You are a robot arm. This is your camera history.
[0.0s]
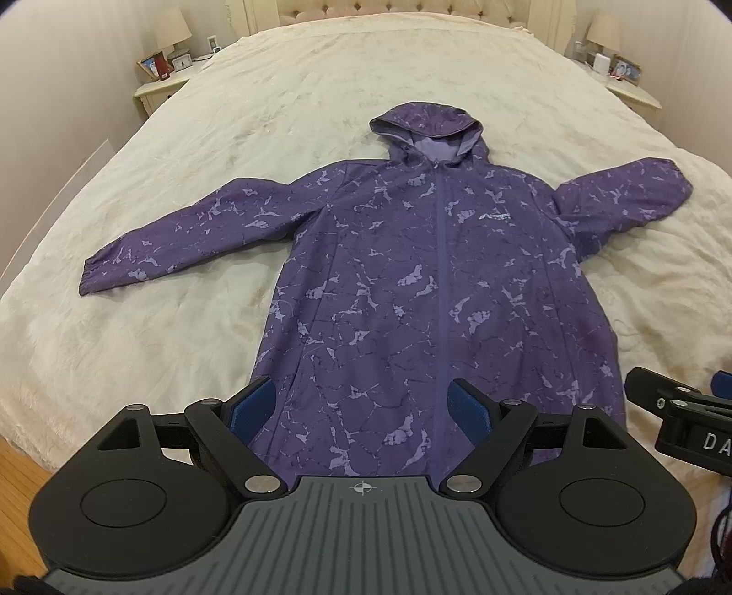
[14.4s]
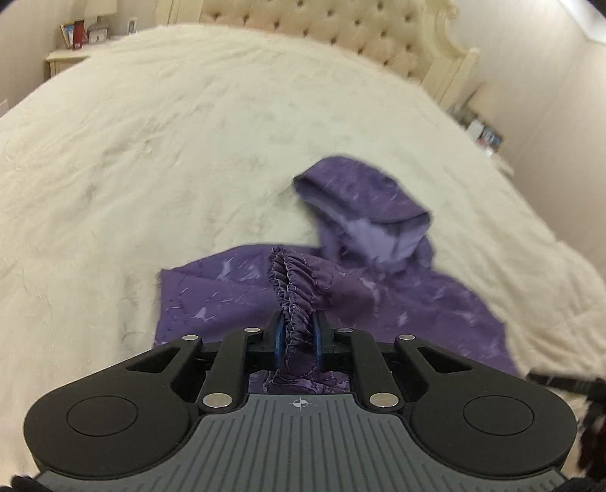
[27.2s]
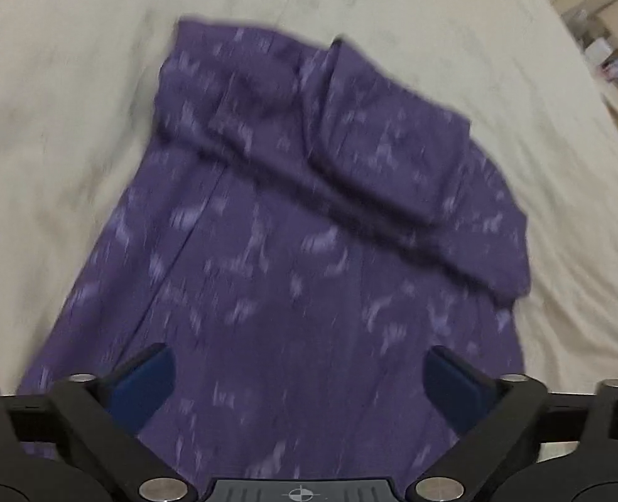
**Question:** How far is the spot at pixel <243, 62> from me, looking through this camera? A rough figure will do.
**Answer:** Approx. 42cm

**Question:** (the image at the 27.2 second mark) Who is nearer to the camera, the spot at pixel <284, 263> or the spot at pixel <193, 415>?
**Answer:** The spot at pixel <193, 415>

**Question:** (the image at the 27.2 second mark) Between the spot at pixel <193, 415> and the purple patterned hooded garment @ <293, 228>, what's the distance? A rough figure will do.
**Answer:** Approx. 17cm

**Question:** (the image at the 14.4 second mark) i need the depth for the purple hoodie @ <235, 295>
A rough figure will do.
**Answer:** Approx. 25cm

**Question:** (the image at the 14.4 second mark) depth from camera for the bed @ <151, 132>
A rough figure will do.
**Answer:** Approx. 38cm

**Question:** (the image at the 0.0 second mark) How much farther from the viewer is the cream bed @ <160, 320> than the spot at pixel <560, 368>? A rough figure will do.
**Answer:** Approx. 6cm

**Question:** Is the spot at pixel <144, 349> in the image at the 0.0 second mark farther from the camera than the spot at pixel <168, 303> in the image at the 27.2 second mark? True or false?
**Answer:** True

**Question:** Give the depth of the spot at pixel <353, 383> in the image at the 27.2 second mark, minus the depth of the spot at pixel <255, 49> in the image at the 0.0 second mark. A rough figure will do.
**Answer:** -72cm

